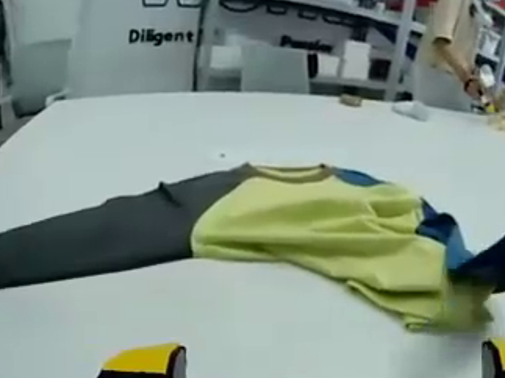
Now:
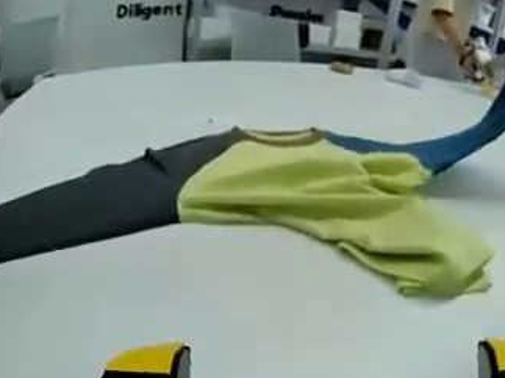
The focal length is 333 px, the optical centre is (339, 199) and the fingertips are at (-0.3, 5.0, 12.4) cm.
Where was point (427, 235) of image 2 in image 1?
[432, 272]
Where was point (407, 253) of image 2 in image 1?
[413, 291]
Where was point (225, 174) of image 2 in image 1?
[238, 211]
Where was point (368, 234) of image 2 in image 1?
[375, 272]
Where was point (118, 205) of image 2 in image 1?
[131, 237]
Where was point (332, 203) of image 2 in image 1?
[340, 242]
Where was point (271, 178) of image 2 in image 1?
[282, 217]
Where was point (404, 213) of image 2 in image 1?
[410, 251]
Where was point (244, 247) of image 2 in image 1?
[254, 283]
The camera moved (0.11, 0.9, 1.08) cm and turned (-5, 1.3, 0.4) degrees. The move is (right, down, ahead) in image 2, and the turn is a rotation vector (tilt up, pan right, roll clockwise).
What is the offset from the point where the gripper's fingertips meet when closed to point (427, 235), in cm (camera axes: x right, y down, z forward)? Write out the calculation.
In image 1: (432, 272)
Lens distortion: small
With the camera's turn undone = (432, 272) rotated by (5, -1.3, -0.4) degrees = (423, 241)
Shift in y = 241 - 235 = 6 px, too small to triangulate
Depth ~ 27.2 cm
Right of the camera ~ 7.4 cm
Down from the camera ~ 3.0 cm
From the fingertips = (right, down, depth) - fingertips = (7.4, 3.0, 27.2) - (-0.3, 5.0, 12.4) = (7.7, -2.0, 14.8) cm
Would the fingertips close on that exact spot? no
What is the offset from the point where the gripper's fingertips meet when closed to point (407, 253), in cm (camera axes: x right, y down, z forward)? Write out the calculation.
In image 1: (413, 291)
Lens distortion: small
With the camera's turn undone = (413, 291) rotated by (5, -1.3, -0.4) degrees = (404, 260)
Shift in y = 260 - 253 = 7 px, too small to triangulate
Depth ~ 26.8 cm
Right of the camera ~ 5.6 cm
Down from the camera ~ 4.5 cm
From the fingertips = (right, down, depth) - fingertips = (5.6, 4.5, 26.8) - (-0.3, 5.0, 12.4) = (5.9, -0.5, 14.4) cm
Would the fingertips close on that exact spot? no
